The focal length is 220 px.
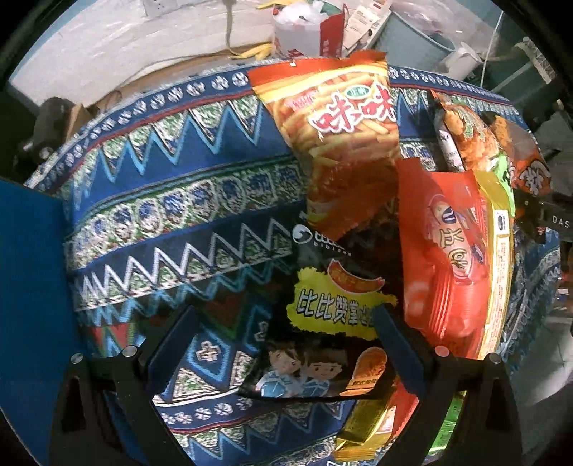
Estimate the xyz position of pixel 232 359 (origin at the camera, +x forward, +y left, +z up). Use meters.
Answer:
(0.115, 0.031, -0.070)

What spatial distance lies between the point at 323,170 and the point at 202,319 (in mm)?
103

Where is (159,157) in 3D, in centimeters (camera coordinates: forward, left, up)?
(11.3, 7.8, 5.2)

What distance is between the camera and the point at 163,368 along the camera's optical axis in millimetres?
66

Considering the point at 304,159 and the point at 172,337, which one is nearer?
the point at 172,337

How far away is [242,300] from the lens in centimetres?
12.1

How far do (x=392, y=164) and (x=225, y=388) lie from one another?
16.0cm

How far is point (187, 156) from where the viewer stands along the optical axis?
118mm

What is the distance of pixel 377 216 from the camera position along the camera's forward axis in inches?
5.62

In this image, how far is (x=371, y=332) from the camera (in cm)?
10.2

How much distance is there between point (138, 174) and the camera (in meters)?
0.11

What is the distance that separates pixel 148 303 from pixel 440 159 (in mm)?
250

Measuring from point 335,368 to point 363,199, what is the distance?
0.09 metres

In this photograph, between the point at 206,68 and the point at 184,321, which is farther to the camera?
the point at 206,68

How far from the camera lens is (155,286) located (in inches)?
4.23

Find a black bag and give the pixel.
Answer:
[322,355]

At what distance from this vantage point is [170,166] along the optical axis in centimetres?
11.5

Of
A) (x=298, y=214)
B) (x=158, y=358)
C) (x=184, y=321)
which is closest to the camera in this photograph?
(x=158, y=358)
